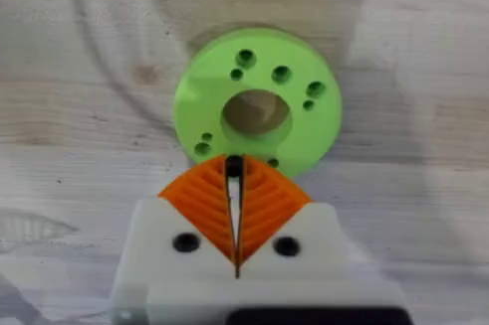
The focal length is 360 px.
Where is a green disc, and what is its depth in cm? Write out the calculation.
Position in the image: (257, 60)
Edge pixels: (177, 86), (340, 112)
Apparent size = √((340 - 177)² + (112 - 86)²) = 165 px
Real size ≈ 8.6 cm
Distance = focal length × real size / apparent size = 360 × 8.6 / 165 = 18.8 cm
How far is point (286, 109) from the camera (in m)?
0.20
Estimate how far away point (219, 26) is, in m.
0.19
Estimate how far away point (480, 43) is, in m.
0.18
